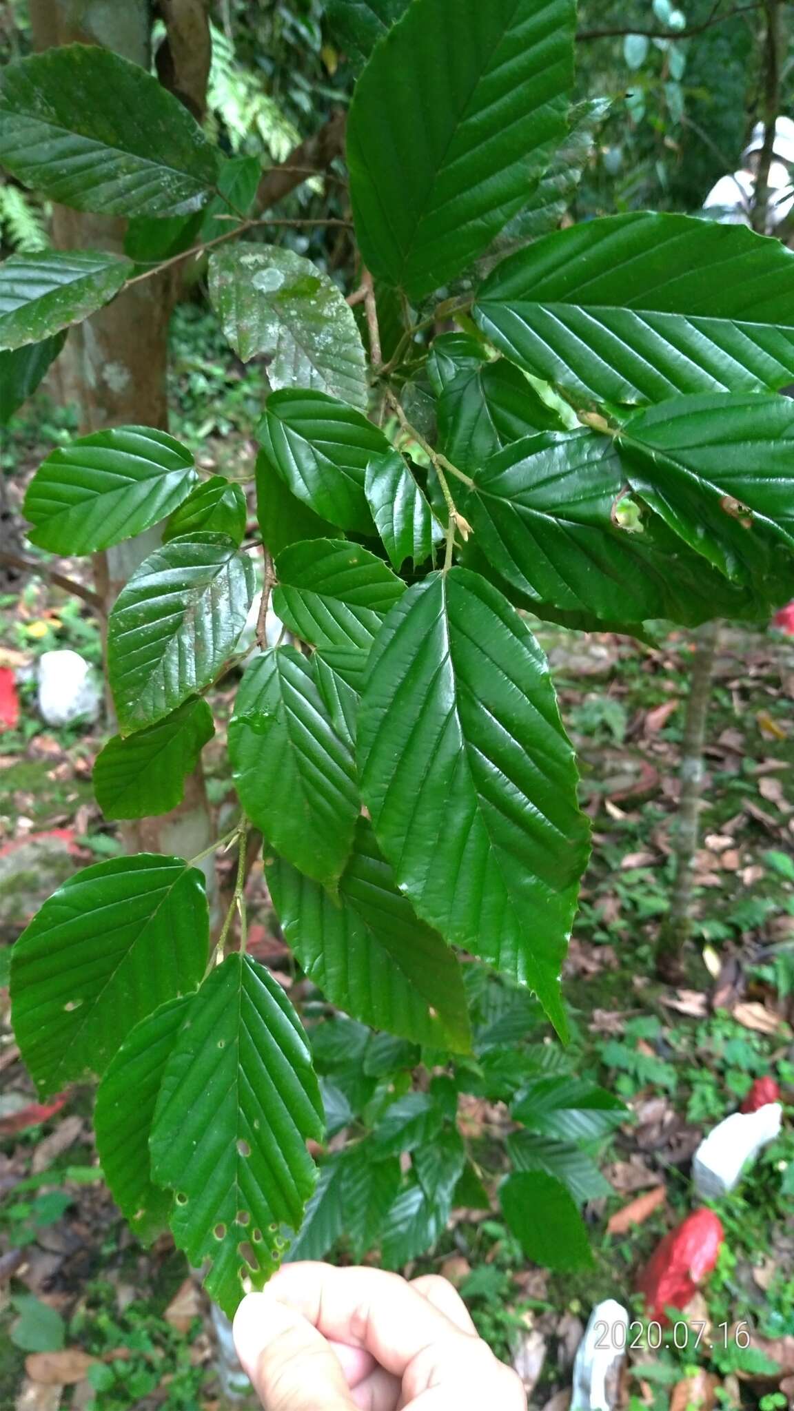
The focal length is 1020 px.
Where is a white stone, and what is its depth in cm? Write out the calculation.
Pixel: (732, 1149)
Endpoints: (695, 1190), (776, 1102)
Size in pixels = sqrt((776 - 695)^2 + (1190 - 1102)^2) = 120 px
True size ≈ 10.4 cm
Depth = focal length * true size / size in pixels = 1020 * 10.4 / 120 = 88.4 cm
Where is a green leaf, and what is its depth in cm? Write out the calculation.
Pixel: (472, 776)
Endpoints: (430, 577), (561, 1026)
Size in pixels = sqrt((561 - 430)^2 + (1026 - 577)^2) = 468 px
True size ≈ 14.4 cm
Depth = focal length * true size / size in pixels = 1020 * 14.4 / 468 = 31.4 cm
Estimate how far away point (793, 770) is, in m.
1.30
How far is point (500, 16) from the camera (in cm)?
30.6
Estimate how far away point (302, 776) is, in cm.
34.6
